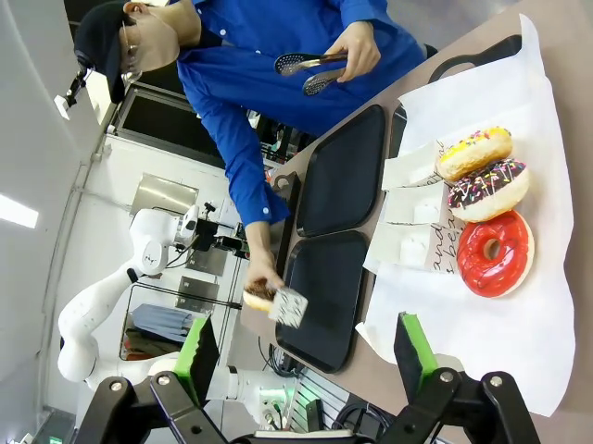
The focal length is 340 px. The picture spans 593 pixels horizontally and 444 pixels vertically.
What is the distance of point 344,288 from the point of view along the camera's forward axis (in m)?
0.606

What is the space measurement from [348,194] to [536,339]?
0.486 metres

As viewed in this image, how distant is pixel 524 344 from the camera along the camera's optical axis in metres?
0.257

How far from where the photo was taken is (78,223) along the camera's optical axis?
9.620ft

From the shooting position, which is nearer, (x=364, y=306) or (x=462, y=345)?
(x=462, y=345)

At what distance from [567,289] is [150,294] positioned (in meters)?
3.344

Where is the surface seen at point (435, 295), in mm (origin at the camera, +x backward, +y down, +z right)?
(-385, 83, 170)

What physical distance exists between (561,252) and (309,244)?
0.596 meters

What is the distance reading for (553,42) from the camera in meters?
0.279

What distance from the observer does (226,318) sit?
3.335 m

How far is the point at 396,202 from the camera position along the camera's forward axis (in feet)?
1.440

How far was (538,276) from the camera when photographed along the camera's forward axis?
261 mm

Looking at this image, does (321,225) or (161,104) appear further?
(161,104)

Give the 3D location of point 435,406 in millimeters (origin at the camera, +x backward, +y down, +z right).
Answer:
(-78, 49, 38)

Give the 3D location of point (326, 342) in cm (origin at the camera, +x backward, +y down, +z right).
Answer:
(-60.7, 21.6, 5.6)

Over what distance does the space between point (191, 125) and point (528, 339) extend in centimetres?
387.8

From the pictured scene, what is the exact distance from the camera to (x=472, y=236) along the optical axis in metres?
0.315

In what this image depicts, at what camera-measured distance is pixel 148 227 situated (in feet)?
2.787

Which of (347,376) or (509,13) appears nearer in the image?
(509,13)

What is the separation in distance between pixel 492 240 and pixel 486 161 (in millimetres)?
81

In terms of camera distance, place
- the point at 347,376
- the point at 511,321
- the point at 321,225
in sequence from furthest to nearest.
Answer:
the point at 321,225 > the point at 347,376 > the point at 511,321

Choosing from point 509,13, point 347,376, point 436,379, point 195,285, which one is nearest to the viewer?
point 436,379

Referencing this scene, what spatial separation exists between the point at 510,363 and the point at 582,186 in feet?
0.622
